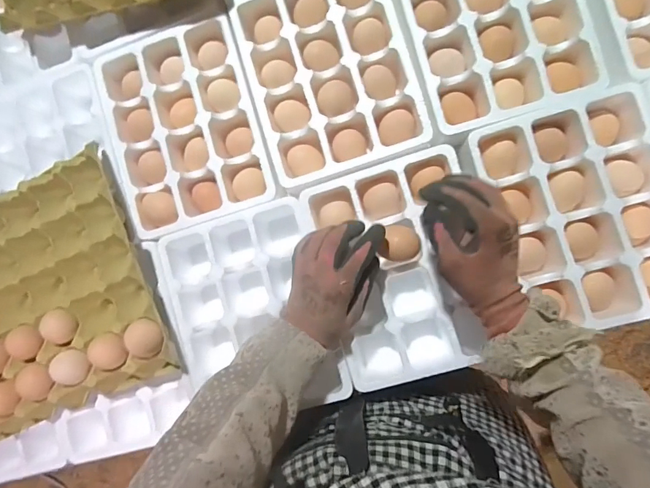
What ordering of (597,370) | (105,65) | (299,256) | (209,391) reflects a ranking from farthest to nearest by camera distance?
1. (105,65)
2. (299,256)
3. (209,391)
4. (597,370)

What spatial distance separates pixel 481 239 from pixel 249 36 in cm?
38.9

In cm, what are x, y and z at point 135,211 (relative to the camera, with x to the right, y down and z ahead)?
(-23.5, -4.0, 51.4)

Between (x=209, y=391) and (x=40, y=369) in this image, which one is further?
(x=40, y=369)

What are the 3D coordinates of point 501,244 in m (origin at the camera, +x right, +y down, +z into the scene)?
(0.150, 0.000, 0.364)

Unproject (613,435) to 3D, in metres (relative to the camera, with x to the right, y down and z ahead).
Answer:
(0.211, 0.141, 0.315)

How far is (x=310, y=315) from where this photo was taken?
41.5 cm

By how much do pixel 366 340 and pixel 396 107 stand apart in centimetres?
28.5

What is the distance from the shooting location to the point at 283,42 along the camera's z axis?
1.674 ft

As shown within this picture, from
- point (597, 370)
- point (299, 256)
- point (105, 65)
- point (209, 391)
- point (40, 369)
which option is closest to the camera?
point (597, 370)

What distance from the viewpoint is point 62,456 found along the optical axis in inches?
20.17

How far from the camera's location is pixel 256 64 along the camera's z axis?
0.516 meters

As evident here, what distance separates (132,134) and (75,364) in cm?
29.3

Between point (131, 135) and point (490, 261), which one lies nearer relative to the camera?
point (490, 261)

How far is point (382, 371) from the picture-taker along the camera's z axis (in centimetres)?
52.6

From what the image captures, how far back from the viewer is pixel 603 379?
33.4 cm

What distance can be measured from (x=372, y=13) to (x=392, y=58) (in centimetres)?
5.8

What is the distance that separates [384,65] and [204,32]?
0.757ft

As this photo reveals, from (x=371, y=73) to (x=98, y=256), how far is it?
388 millimetres

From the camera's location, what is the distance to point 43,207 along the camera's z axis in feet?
1.630

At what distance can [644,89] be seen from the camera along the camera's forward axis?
0.460 metres

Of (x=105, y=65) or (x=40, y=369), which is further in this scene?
(x=105, y=65)

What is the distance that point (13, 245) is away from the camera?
0.492 m
